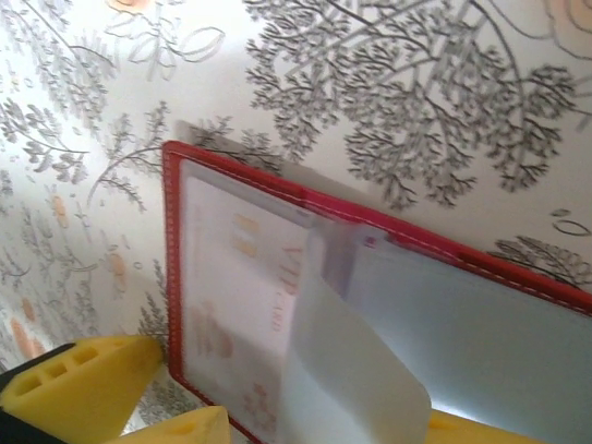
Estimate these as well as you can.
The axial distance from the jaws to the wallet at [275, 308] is 43 millimetres.
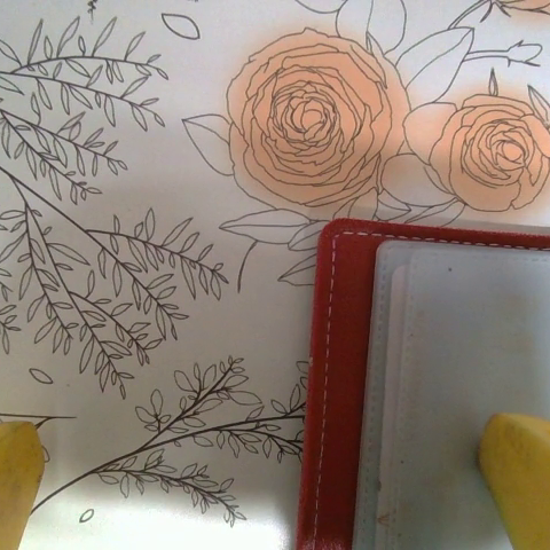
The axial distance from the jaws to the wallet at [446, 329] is 9 millimetres.
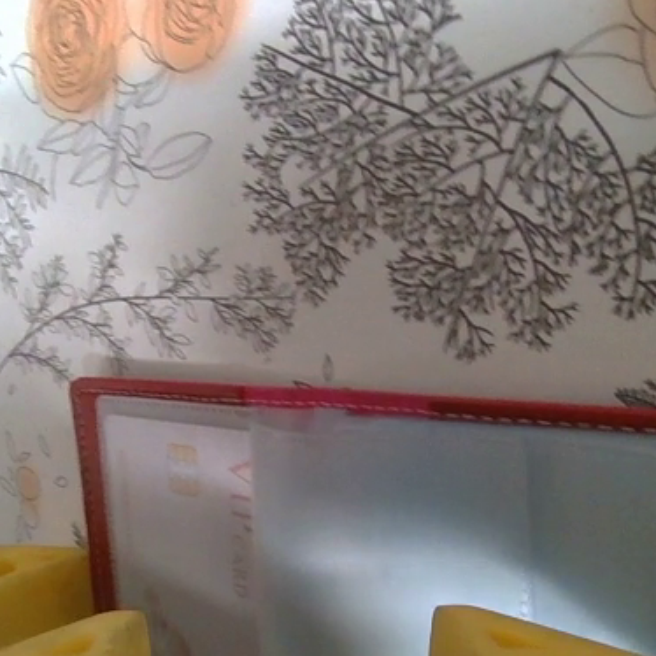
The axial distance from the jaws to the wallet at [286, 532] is 42 millimetres.
